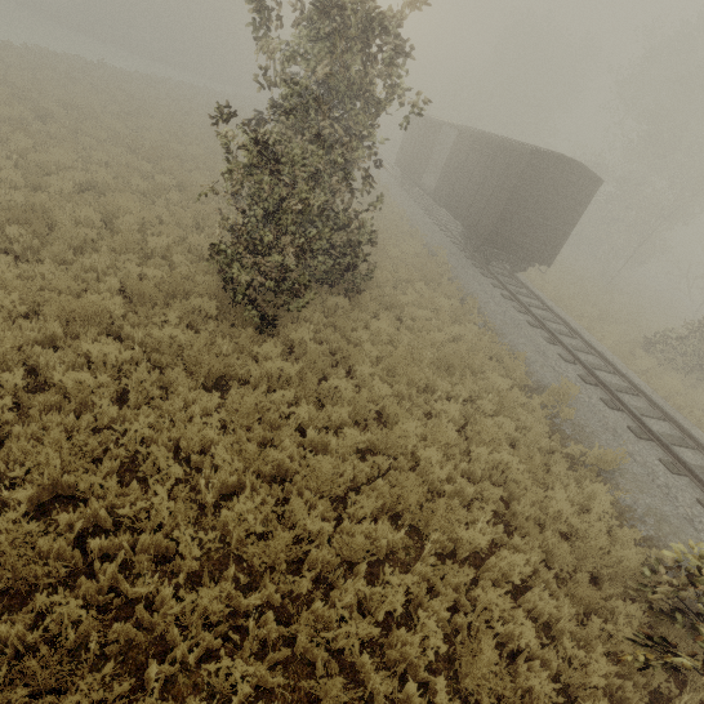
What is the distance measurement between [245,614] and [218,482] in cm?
153

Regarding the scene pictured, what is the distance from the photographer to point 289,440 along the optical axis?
629 cm

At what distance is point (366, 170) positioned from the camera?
9.60 m

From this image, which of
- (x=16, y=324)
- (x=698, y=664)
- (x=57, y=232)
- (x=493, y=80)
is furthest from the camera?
(x=493, y=80)

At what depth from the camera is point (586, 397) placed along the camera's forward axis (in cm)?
1042

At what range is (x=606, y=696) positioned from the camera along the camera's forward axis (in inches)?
186

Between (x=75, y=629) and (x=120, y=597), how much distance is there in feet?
1.31

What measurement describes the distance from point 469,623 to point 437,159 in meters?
33.1

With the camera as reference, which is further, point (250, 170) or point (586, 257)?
point (586, 257)

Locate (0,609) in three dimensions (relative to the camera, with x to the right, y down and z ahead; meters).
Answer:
(-3.16, 2.32, 3.75)

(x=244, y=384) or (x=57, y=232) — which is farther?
(x=57, y=232)

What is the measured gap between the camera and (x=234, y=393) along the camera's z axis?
6.63 meters

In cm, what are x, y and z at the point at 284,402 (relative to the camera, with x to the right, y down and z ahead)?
(-113, 87, 699)

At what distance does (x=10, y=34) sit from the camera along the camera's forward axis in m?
33.7

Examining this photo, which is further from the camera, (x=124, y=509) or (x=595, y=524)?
(x=595, y=524)

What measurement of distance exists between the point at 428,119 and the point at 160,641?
2911 centimetres

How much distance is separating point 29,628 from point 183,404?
3.30m

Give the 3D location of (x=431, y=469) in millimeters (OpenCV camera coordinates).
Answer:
(1333, 1979, 6809)

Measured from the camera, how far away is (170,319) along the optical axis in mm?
7630

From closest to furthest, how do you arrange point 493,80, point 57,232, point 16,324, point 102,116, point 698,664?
1. point 698,664
2. point 16,324
3. point 57,232
4. point 102,116
5. point 493,80

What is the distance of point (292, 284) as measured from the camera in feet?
26.0

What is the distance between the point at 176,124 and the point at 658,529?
2570cm
